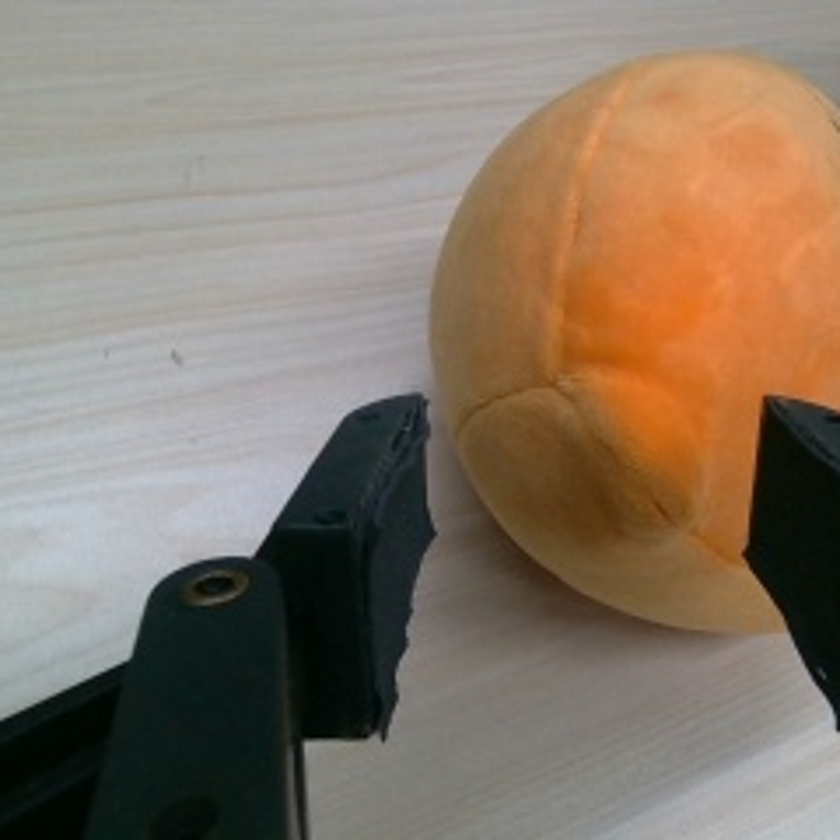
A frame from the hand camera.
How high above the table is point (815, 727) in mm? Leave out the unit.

0

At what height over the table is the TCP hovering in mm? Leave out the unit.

101

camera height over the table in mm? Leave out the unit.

196

